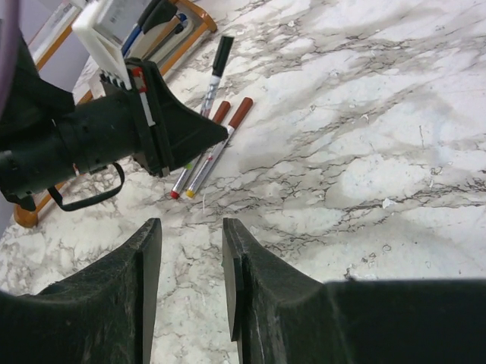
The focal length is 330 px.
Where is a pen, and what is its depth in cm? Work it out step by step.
Pixel: (240, 114)
Opposite edges: (188, 196), (250, 99)
Size in pixels = sqrt((250 - 188)^2 + (196 - 99)^2) = 115 px
True size: about 14.0 cm
Distance from the camera = focal length * true size / size in pixels = 330 * 14.0 / 115 = 40.2 cm
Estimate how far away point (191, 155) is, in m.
0.326
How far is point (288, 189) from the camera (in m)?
0.326
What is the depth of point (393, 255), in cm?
24.7
